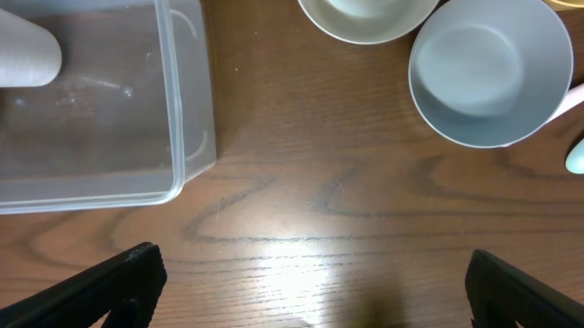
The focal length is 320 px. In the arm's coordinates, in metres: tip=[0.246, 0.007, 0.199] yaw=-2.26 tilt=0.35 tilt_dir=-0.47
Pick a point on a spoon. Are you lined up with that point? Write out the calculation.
Spoon: at (577, 95)
Where the gripper would land: (328, 172)
Gap right in the image: about 0.212 m
Gap up in the image: about 0.073 m
Image right, in the arm's axes = (cos(yaw), sin(yaw)) = (cos(-2.26), sin(-2.26)) = (-0.636, -0.772)
Image up, in the arm's axes = (-sin(yaw), cos(yaw)) = (0.772, -0.636)
Move = gap right * image right + gap up * image up = 0.212 * (-0.636, -0.772) + 0.073 * (0.772, -0.636) = (-0.078, -0.210) m
Target = tip + move = (0.246, 0.007) + (-0.078, -0.210) = (0.168, -0.203) m
Length of the move = sqrt((-0.078)^2 + (-0.210)^2) = 0.224 m
Lined up (within 0.02 m)? 0.224 >= 0.02, so no
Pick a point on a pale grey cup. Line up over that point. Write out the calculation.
Pale grey cup: at (492, 63)
Where the gripper would land: (328, 172)
Gap right in the image: about 0.144 m
Gap up in the image: about 0.102 m
Image right, in the arm's axes = (cos(yaw), sin(yaw)) = (cos(-2.26), sin(-2.26)) = (-0.636, -0.772)
Image up, in the arm's axes = (-sin(yaw), cos(yaw)) = (0.772, -0.636)
Move = gap right * image right + gap up * image up = 0.144 * (-0.636, -0.772) + 0.102 * (0.772, -0.636) = (-0.013, -0.176) m
Target = tip + move = (0.246, 0.007) + (-0.013, -0.176) = (0.233, -0.169) m
Length of the move = sqrt((-0.013)^2 + (-0.176)^2) = 0.176 m
Already lined up (within 0.02 m)? 0.176 >= 0.02, so no
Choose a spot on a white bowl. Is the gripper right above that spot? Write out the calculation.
White bowl: at (366, 12)
Where the gripper would land: (328, 172)
Gap right in the image: about 0.033 m
Gap up in the image: about 0.147 m
Image right, in the arm's axes = (cos(yaw), sin(yaw)) = (cos(-2.26), sin(-2.26)) = (-0.636, -0.772)
Image up, in the arm's axes = (-sin(yaw), cos(yaw)) = (0.772, -0.636)
Move = gap right * image right + gap up * image up = 0.033 * (-0.636, -0.772) + 0.147 * (0.772, -0.636) = (0.092, -0.119) m
Target = tip + move = (0.246, 0.007) + (0.092, -0.119) = (0.338, -0.112) m
Length of the move = sqrt(0.092^2 + (-0.119)^2) = 0.150 m
Lined up (within 0.02 m)? 0.150 >= 0.02, so no
